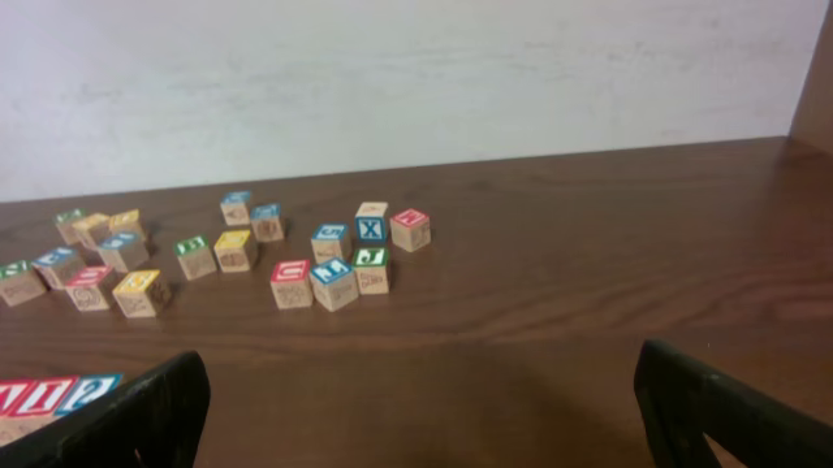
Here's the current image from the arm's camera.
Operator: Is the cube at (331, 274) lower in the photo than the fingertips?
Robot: No.
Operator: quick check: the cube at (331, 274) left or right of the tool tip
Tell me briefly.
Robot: My answer: left.
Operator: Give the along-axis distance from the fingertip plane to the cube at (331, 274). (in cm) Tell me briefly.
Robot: Roughly 23.9 centimeters.
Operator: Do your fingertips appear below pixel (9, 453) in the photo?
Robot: No.
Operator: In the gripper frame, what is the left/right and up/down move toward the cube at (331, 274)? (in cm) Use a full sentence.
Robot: Move the gripper 7.1 centimeters to the left and 11.1 centimeters down.
